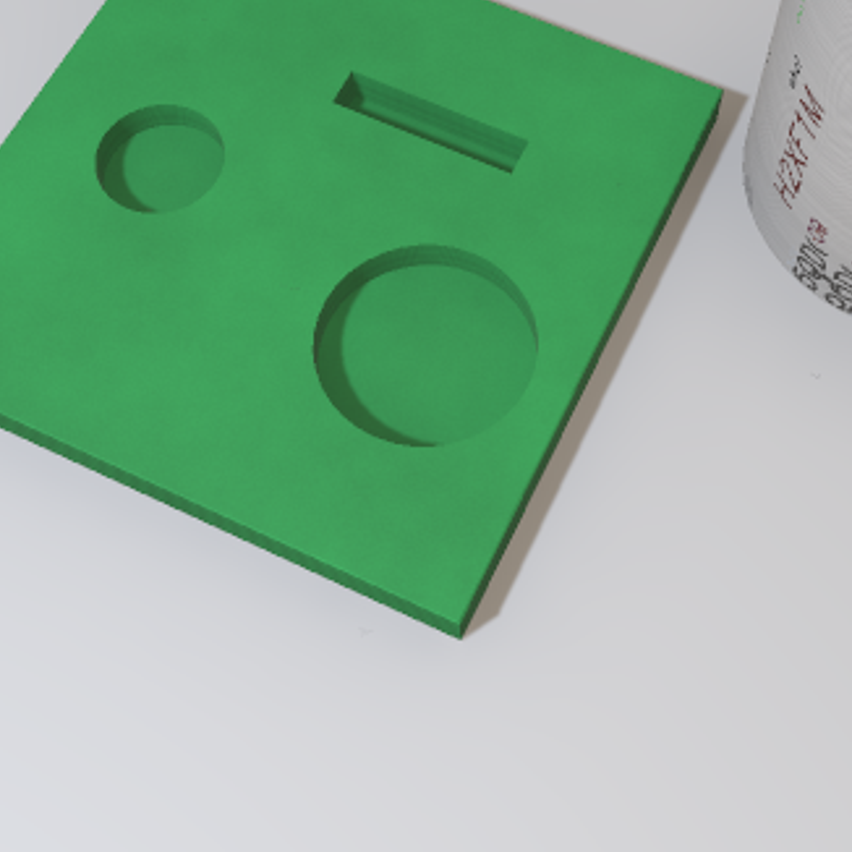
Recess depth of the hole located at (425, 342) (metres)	0.01 m
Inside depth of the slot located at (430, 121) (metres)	0.01 m
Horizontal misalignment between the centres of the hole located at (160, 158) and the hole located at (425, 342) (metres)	0.09 m
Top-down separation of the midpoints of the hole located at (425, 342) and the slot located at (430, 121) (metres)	0.06 m
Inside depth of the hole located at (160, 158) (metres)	0.01 m
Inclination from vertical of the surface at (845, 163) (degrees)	0°
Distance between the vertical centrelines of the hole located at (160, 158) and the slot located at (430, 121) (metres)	0.07 m
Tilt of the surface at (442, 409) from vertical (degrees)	90°
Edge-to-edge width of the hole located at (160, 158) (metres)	0.03 m
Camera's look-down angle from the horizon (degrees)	67°
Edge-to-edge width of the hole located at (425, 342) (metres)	0.05 m
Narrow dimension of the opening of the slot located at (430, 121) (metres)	0.01 m
